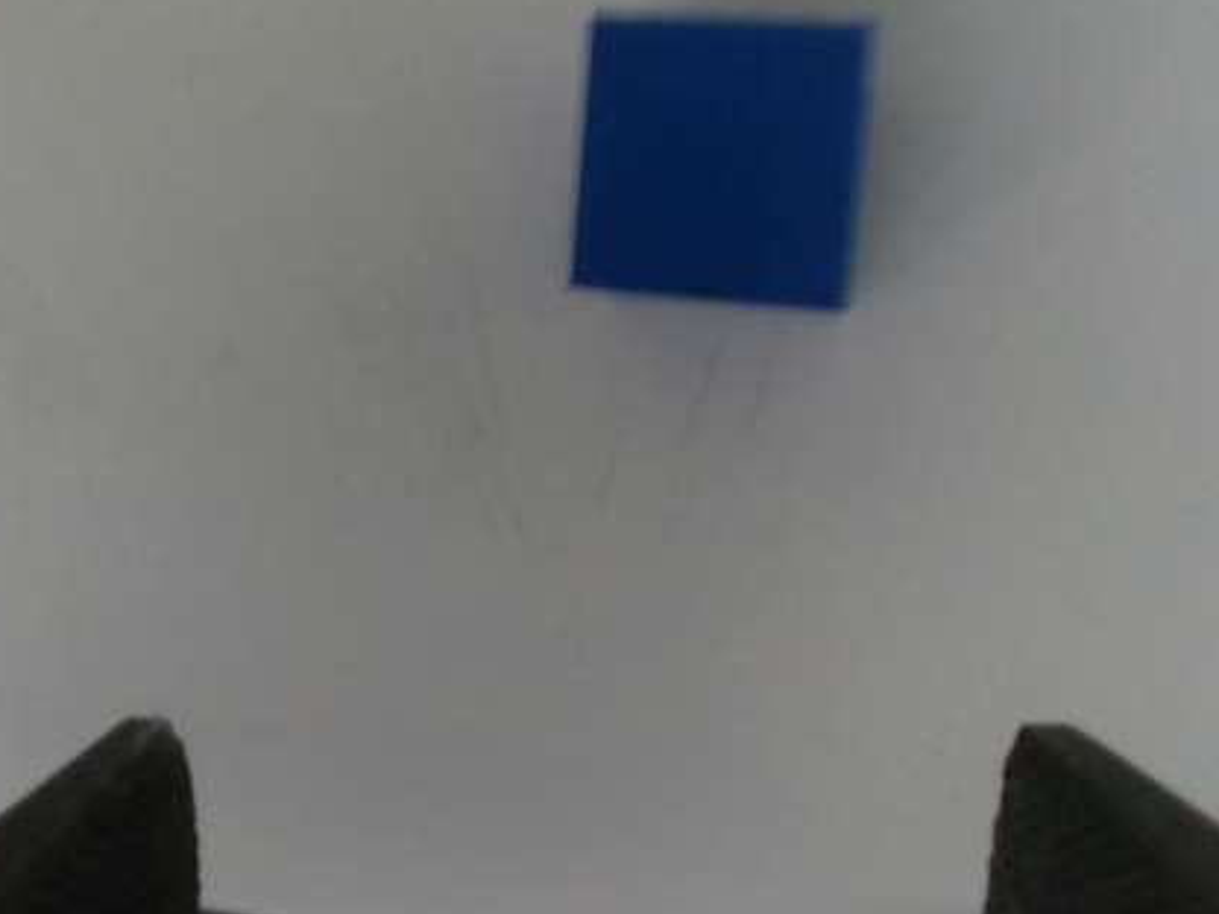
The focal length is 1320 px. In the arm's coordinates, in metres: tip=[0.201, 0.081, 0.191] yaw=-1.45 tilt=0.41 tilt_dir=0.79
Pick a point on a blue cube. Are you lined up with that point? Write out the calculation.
Blue cube: pixel (728, 98)
Where the gripper would land: (770, 568)
Error right in the picture ≈ -0.004 m
Error up in the picture ≈ 0.093 m
Picture right, in the arm's axes = (cos(yaw), sin(yaw)) = (cos(-1.45), sin(-1.45)) = (0.121, -0.993)
Picture up, in the arm's axes = (-sin(yaw), cos(yaw)) = (0.993, 0.121)
Move = error right × picture right + error up × picture up = -0.004 × (0.121, -0.993) + 0.093 × (0.993, 0.121) = (0.092, 0.015) m
New position = tip + move = (0.201, 0.081) + (0.092, 0.015) = (0.293, 0.096) m
Length of the move = √(0.092² + 0.015²) = 0.093 m
Lined up (within 0.02 m)? 0.093 ≥ 0.02, so no
